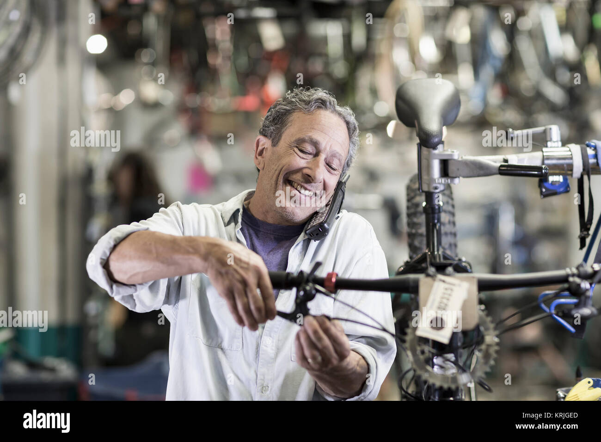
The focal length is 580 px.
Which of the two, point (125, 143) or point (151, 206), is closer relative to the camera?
point (151, 206)

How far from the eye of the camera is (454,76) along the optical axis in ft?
10.4

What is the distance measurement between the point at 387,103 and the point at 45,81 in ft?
5.96

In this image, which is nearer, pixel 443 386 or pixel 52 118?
pixel 443 386

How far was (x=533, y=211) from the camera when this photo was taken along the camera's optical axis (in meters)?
3.95

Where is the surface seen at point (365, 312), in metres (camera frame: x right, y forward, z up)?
(0.12, 1.04, -0.16)

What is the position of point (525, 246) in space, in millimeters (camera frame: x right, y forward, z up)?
(1452, 3764, -166)

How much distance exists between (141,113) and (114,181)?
794 mm

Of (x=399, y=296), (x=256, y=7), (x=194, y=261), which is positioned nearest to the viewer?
(x=194, y=261)

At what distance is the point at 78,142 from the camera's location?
300 cm

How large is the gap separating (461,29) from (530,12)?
374 mm

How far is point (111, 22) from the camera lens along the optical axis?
330 centimetres

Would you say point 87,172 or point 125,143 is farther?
point 125,143

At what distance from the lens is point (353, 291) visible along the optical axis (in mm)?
1031

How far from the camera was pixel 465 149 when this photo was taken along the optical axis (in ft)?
12.2

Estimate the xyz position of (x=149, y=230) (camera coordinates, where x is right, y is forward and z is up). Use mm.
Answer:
(-257, 991, -15)

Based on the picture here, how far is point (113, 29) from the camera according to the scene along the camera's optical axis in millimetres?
3459

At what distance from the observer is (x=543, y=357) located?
371 cm

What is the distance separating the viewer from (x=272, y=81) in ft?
11.0

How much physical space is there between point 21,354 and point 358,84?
7.08 feet

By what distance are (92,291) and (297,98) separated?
239 cm

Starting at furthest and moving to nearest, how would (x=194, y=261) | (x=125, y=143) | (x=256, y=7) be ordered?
1. (x=125, y=143)
2. (x=256, y=7)
3. (x=194, y=261)

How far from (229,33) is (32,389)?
205cm
